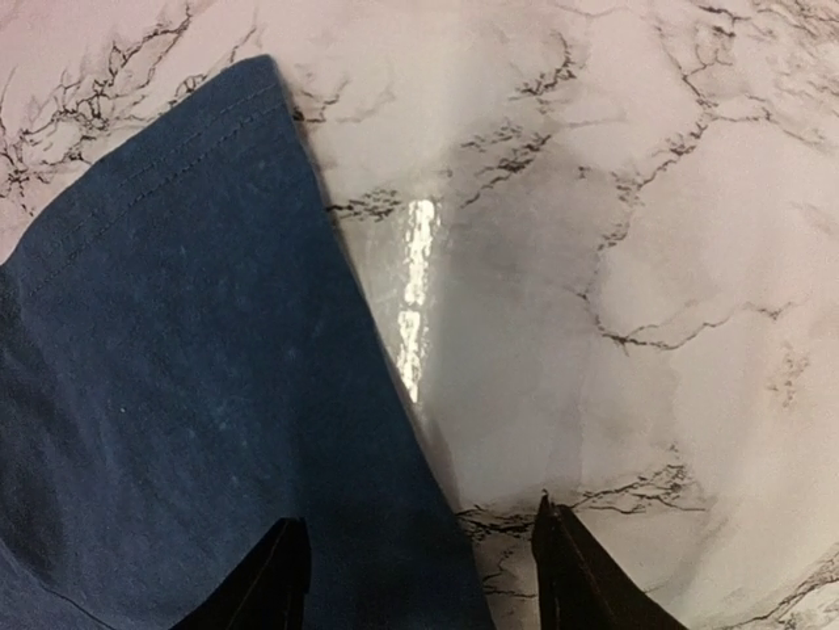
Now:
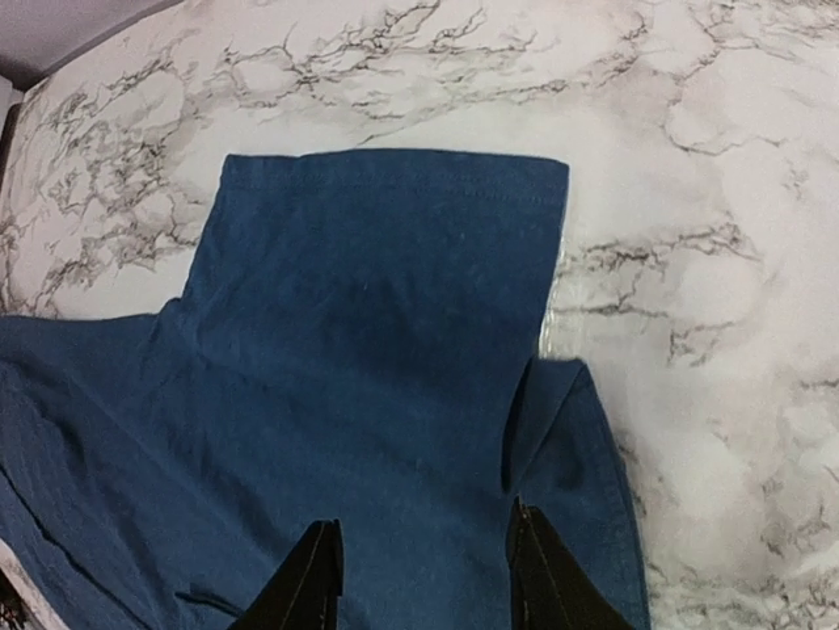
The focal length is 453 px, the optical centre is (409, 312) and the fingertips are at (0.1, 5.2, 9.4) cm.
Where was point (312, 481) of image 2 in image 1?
out of view
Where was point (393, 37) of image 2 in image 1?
[117, 96]
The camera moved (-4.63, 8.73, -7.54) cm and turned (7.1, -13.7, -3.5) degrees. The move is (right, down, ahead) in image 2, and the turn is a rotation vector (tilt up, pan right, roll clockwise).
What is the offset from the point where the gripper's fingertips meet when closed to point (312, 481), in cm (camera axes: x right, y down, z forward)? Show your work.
In image 1: out of view, so can't triangulate
Estimated depth ≈ 20.2 cm
Right of the camera ≈ -4.6 cm
Down from the camera ≈ 8.0 cm
Offset = (right, down, depth) - fingertips = (-4.6, 8.0, 20.2) - (0.1, 5.2, 9.4) = (-4.7, 2.8, 10.8) cm
Is that point where the fingertips would close? no
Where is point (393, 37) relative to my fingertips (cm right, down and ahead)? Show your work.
In image 1: (117, 96)
Lens distortion: too large to triangulate
Estimated depth ≈ 20.2 cm
Right of the camera ≈ -0.8 cm
Down from the camera ≈ -14.0 cm
Offset = (right, down, depth) - fingertips = (-0.8, -14.0, 20.2) - (0.1, 5.2, 9.4) = (-0.9, -19.2, 10.8) cm
Is that point where the fingertips would close? no
